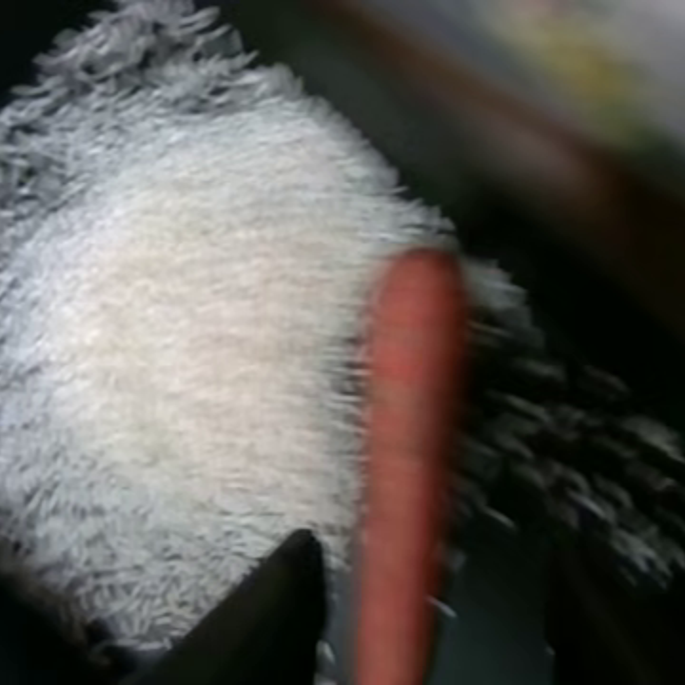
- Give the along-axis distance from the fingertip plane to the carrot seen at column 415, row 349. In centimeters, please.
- 7.2cm
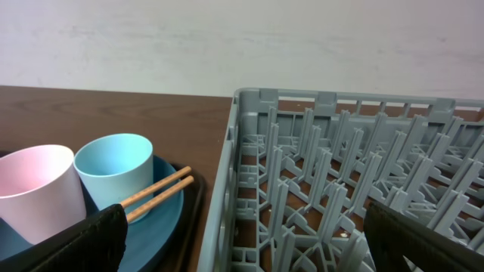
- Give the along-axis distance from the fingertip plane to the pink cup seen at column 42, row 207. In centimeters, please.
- 10.1cm
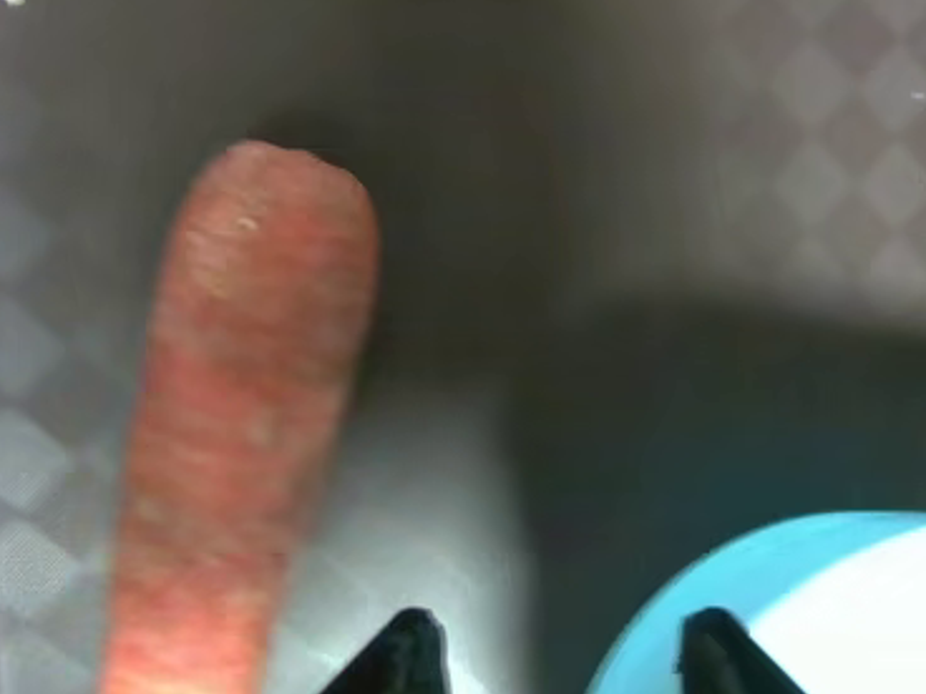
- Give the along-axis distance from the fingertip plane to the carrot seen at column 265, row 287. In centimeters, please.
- 2.6cm
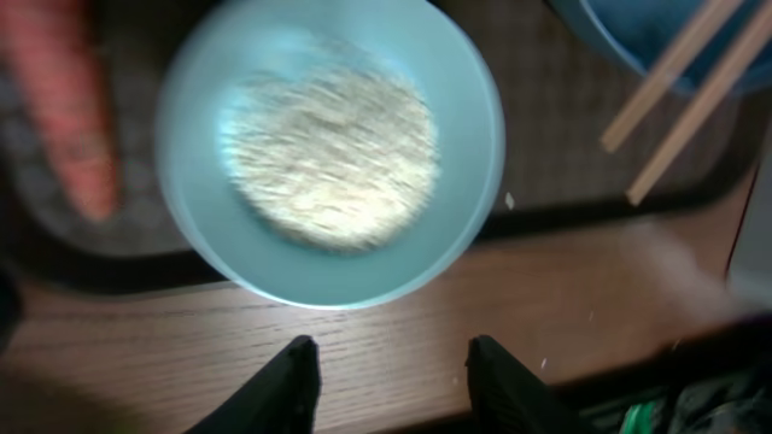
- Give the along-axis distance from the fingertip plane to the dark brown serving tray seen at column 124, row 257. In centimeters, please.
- 7.5cm
